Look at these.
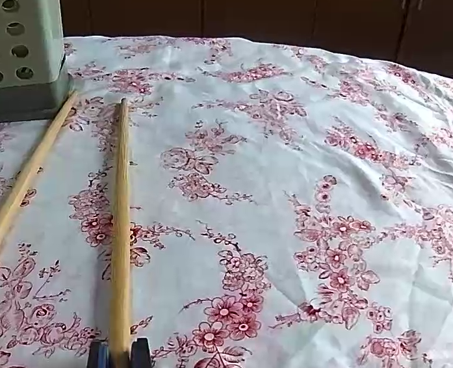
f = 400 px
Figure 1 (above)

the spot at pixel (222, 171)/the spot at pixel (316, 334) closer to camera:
The spot at pixel (316, 334).
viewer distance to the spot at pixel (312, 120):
25.8cm.
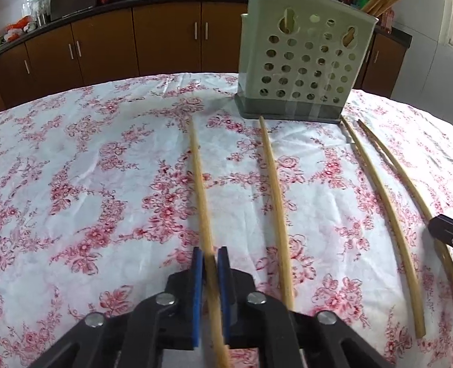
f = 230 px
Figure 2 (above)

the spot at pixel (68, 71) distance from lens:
104.4cm.
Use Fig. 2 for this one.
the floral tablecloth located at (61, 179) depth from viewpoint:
15.8cm.
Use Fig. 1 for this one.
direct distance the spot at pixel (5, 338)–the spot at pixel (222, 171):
12.8cm.
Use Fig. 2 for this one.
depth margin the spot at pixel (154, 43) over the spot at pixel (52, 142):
87.9cm.
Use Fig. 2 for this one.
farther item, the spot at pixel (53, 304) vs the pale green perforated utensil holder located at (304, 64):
The pale green perforated utensil holder located at (304, 64).
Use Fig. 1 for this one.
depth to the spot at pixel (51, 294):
13.2cm.
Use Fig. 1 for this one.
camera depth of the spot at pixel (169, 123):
22.9cm.
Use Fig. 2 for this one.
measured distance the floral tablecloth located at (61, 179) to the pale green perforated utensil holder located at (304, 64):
24.5cm.
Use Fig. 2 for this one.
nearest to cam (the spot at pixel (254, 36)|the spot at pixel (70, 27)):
The spot at pixel (254, 36).
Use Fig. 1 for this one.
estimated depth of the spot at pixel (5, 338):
11.4cm.
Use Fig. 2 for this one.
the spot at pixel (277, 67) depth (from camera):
19.4cm.
